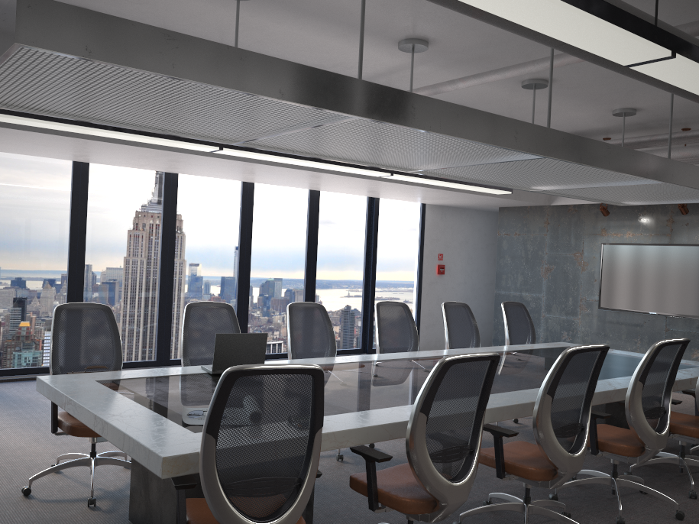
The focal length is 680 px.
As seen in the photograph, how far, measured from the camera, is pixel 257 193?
9567mm

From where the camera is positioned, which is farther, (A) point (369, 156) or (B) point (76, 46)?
(A) point (369, 156)

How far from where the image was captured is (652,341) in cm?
930

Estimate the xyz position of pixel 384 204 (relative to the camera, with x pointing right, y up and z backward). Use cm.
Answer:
(57, 93, -1100)

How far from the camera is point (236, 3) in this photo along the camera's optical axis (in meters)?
4.84

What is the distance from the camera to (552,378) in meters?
3.63

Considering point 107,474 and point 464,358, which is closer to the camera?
point 464,358

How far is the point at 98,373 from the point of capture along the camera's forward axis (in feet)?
14.2

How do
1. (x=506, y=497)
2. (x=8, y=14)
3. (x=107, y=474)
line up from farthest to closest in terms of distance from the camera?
(x=107, y=474)
(x=506, y=497)
(x=8, y=14)

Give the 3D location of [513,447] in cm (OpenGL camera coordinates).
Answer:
(100, -114, -416)

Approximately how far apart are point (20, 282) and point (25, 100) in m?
4.73

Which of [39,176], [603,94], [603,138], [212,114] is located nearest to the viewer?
[212,114]

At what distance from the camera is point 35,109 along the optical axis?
12.3 ft

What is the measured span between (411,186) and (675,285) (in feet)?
12.1

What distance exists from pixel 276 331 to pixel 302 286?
2.57 ft

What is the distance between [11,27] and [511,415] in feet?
10.5

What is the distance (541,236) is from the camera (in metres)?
10.7

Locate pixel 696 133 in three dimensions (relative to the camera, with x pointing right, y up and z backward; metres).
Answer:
(3.87, 1.44, -7.65)

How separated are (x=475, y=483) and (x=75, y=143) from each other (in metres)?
4.74

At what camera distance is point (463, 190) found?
937cm

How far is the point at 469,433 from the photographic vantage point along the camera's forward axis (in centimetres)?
337

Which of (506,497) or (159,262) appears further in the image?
(159,262)

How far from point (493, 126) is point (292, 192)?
603 centimetres
